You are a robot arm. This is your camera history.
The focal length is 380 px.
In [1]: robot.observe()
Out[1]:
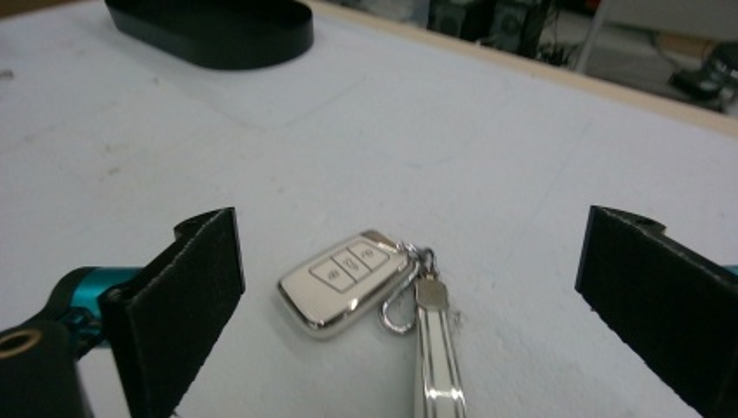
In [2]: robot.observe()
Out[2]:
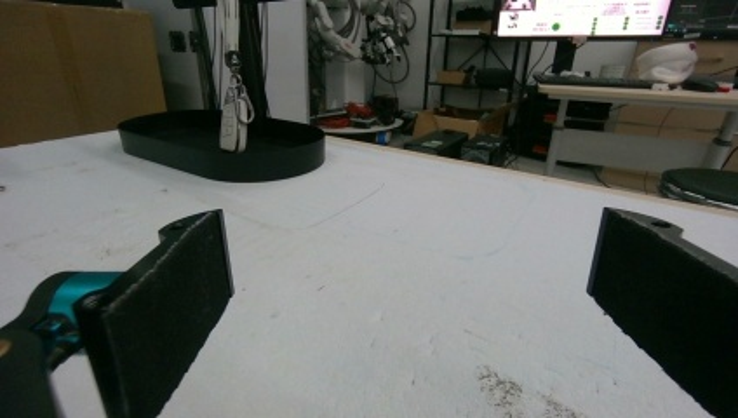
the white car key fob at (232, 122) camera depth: 44cm.
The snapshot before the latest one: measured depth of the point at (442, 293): 19cm.
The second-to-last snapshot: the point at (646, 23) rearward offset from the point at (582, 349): 129cm.
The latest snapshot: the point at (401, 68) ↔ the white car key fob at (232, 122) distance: 323cm.
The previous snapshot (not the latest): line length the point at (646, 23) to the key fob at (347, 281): 185cm.
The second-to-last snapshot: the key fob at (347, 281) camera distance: 19cm.
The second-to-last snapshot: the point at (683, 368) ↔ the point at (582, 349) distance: 13cm.
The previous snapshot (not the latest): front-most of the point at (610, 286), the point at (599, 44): The point at (610, 286).
